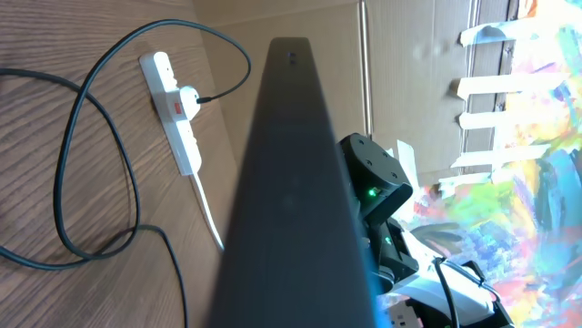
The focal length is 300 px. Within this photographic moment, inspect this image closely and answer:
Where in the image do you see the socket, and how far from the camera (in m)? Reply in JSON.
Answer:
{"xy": [175, 113], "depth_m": 0.460}

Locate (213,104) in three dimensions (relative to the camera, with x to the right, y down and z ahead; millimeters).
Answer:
(-214, -163, 804)

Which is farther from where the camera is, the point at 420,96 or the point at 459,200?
the point at 459,200

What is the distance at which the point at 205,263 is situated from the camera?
56.4 centimetres

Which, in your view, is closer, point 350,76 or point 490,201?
point 350,76

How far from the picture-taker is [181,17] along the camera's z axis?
66.1cm

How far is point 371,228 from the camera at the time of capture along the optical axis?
0.269m

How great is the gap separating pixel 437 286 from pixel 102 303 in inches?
14.29

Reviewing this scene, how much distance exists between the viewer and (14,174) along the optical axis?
0.732ft

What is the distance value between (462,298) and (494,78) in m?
0.790

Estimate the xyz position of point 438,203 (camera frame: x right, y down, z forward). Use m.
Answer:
(0.539, 0.144, 1.080)

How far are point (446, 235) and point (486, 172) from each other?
0.933 ft

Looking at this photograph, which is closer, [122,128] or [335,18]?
[122,128]

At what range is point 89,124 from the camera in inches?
12.34

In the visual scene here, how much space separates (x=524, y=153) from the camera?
39.50 inches

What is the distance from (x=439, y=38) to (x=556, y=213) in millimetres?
838

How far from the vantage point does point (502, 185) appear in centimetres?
105.6

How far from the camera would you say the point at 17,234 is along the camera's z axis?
21.9 cm
